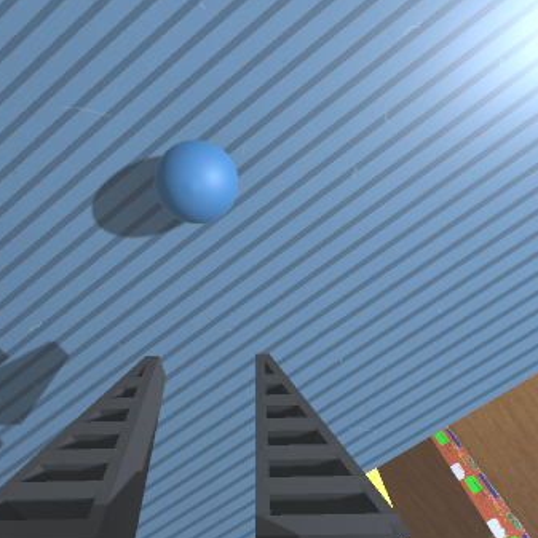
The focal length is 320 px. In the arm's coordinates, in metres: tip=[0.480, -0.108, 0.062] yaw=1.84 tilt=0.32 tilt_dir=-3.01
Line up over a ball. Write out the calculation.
Ball: pixel (195, 181)
Spot straight below the gripper: (223, 270)
Error right in the image ≈ -0.006 m
Error up in the image ≈ 0.061 m
Image right, in the arm's axes = (cos(yaw), sin(yaw)) = (cos(1.84), sin(1.84)) = (-0.266, 0.964)
Image up, in the arm's axes = (-sin(yaw), cos(yaw)) = (-0.964, -0.266)
Move = error right · image right + error up · image up = -0.006 · (-0.266, 0.964) + 0.061 · (-0.964, -0.266) = (-0.057, -0.022) m
Target = tip + move = (0.480, -0.108) + (-0.057, -0.022) = (0.423, -0.130) m
Distance to move = √((-0.057)² + (-0.022)²) = 0.061 m
Lined up to begin with (within 0.02 m)? 0.061 ≥ 0.02, so no
